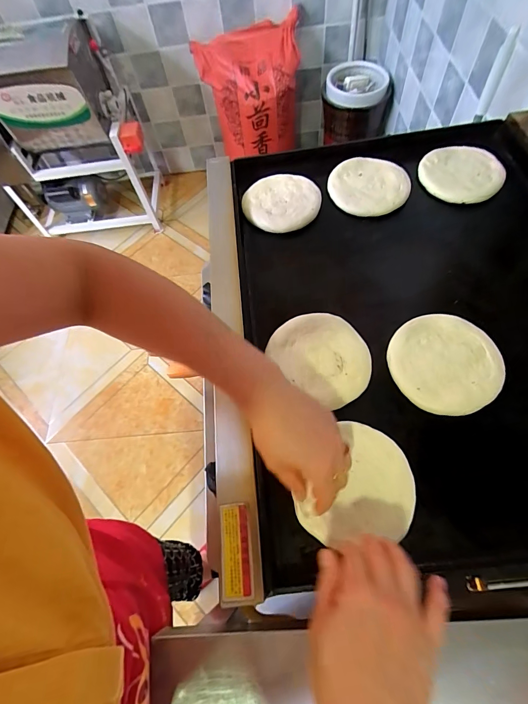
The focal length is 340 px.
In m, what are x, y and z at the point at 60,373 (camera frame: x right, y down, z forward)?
(-0.835, 0.086, 1.404)

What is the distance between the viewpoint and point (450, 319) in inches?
17.37

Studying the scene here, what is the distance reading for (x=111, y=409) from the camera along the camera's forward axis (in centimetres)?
136.6

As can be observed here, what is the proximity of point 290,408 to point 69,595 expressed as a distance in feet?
0.665

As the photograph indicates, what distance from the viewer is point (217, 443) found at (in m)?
0.556

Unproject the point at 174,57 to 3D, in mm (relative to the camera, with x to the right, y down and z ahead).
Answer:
(-375, -1236, 1434)

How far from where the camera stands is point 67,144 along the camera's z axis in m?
1.344

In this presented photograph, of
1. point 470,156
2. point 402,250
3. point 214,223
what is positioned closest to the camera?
point 402,250

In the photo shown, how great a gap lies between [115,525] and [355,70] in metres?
2.001

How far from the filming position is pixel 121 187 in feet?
6.010

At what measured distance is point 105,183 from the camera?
178.9 centimetres

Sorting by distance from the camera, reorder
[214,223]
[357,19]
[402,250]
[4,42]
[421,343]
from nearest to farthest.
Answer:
[421,343], [402,250], [214,223], [4,42], [357,19]

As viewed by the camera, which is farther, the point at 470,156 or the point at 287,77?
the point at 287,77

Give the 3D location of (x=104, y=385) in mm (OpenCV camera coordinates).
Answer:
(-655, 139, 1400)

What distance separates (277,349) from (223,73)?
1.462 meters

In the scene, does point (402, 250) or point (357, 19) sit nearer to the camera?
point (402, 250)

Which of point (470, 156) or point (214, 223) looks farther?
point (214, 223)

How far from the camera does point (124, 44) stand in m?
1.366

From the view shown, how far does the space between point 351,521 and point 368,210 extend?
459mm

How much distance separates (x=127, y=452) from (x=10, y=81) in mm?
1278

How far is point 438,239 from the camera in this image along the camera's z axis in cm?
53.9

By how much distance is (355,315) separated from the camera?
489mm

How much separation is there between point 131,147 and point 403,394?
147.8 centimetres
